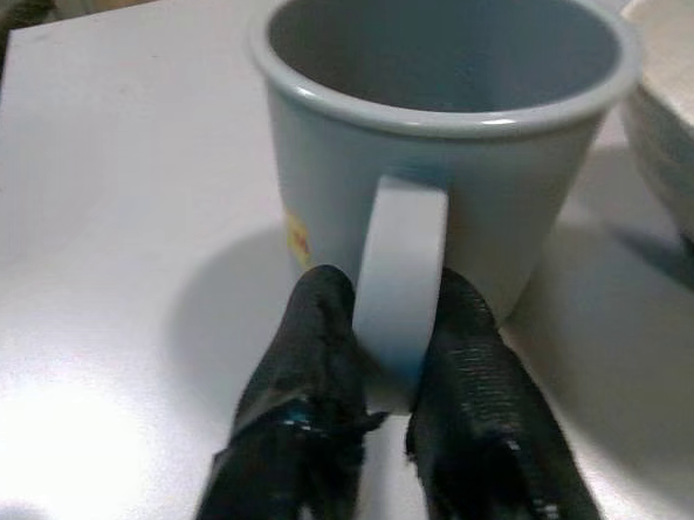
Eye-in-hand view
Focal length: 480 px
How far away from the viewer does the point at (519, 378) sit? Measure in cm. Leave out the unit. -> 6.2
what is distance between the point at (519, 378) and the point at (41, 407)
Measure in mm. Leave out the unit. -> 138
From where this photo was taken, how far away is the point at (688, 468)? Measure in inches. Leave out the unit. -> 4.6
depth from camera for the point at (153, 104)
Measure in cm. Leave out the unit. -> 25.7
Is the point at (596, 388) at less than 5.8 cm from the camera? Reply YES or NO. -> NO
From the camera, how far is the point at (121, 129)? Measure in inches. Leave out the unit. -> 9.6
